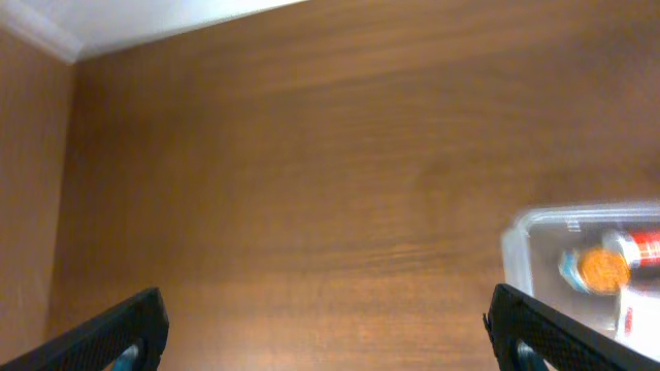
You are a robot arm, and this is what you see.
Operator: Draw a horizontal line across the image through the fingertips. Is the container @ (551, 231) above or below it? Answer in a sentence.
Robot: In the image, the container @ (551, 231) is above the fingertips.
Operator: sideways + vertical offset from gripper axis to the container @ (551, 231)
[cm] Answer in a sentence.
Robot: Move 25.6 centimeters to the right and 14.4 centimeters down.
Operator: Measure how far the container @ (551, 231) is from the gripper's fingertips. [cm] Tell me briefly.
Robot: Around 38.8 centimeters to the container @ (551, 231).
